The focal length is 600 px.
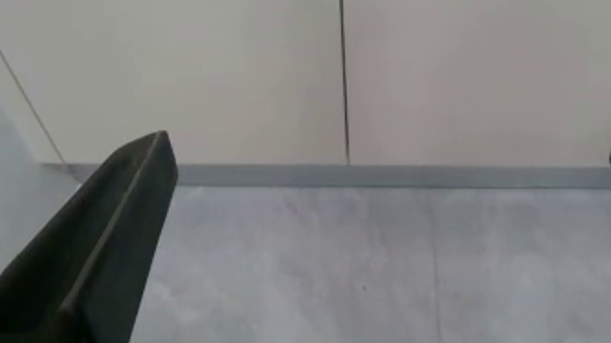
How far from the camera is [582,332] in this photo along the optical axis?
0.83 m

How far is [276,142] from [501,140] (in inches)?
12.83

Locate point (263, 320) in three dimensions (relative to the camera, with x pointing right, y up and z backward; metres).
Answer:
(-0.060, -0.221, -0.902)

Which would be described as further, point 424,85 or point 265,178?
point 265,178

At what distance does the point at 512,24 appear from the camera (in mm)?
691

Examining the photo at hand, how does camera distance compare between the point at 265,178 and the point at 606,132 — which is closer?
the point at 606,132

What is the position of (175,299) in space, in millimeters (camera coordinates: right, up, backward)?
(-197, -197, -939)

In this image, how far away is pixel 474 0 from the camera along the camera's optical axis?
67.2 centimetres

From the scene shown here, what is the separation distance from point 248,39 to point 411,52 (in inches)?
7.92

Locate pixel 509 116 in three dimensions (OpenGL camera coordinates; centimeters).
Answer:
(28.1, 7.6, -80.5)

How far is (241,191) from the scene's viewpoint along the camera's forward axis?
107.6cm

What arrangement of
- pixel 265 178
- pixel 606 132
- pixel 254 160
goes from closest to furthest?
pixel 606 132 → pixel 254 160 → pixel 265 178

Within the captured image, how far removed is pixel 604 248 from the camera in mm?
913

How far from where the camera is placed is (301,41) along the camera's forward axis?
740mm

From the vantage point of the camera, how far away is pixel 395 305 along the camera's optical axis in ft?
2.93

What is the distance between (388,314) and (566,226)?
332mm

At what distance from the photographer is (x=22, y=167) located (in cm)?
93.4

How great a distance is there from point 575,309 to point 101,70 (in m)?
0.74

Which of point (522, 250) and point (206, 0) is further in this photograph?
point (522, 250)

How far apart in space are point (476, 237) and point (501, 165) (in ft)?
0.45

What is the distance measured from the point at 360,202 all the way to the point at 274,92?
1.002 feet

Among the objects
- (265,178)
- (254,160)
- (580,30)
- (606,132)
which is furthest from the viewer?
(265,178)

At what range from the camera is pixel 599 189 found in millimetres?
988
